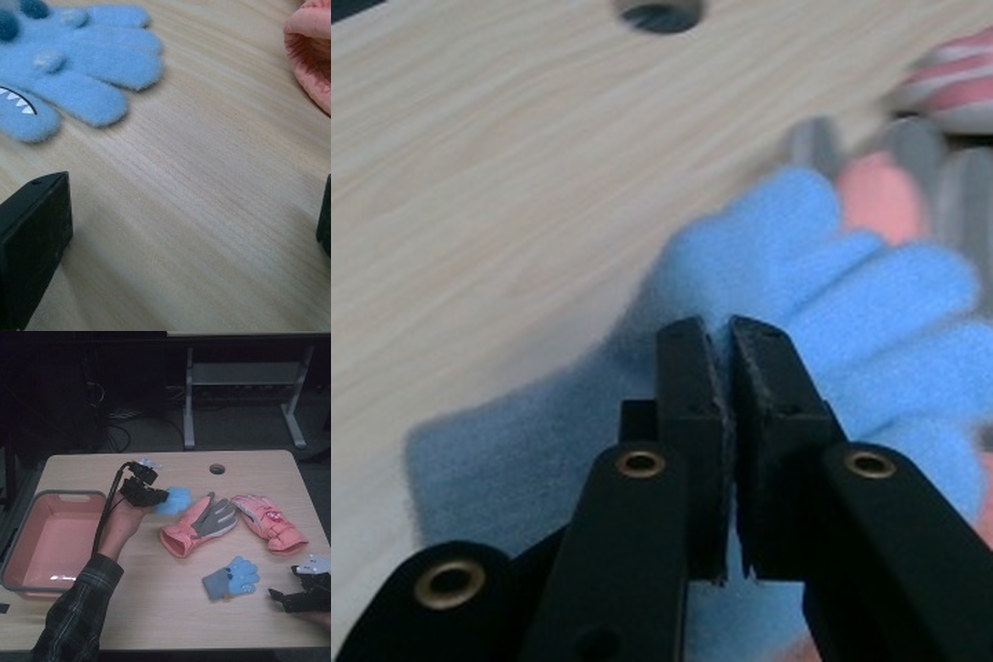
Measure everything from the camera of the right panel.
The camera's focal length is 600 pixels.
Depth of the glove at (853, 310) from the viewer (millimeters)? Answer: About 135 millimeters from the camera.
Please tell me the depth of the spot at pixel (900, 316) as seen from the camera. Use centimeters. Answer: About 13.8 centimeters from the camera.
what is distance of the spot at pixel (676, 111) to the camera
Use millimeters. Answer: Approximately 281 millimeters.
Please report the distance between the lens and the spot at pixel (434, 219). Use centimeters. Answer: The depth is 24.9 centimeters.
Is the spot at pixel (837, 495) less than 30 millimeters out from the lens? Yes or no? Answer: no
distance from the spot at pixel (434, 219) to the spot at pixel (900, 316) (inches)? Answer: That's roughly 7.5 inches.
